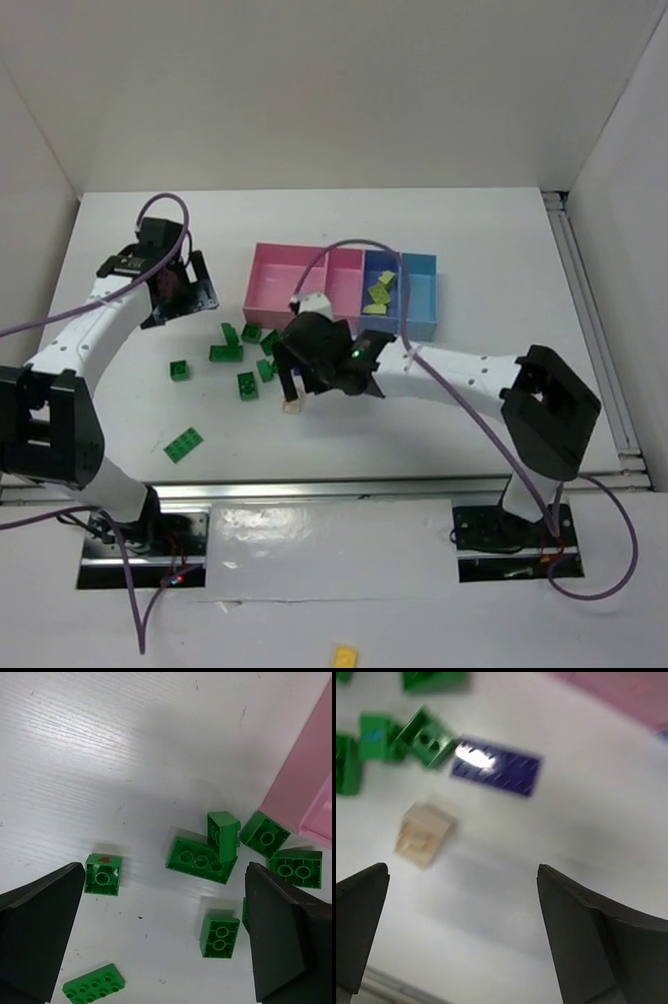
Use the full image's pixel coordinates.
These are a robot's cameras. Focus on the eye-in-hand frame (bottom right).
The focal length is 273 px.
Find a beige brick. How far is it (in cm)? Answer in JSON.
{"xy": [424, 834], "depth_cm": 19.8}
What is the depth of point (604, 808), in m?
0.21
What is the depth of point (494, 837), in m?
0.22
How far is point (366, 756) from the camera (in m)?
0.19
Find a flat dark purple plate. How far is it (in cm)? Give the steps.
Position in the image: (498, 767)
Opposite edges: (454, 754), (536, 778)
Size in pixels = √((536 − 454)² + (778 − 754)²) = 85 px
True size ≈ 6.5 cm
Depth = focal length × true size / size in pixels = 273 × 6.5 / 85 = 20.9 cm
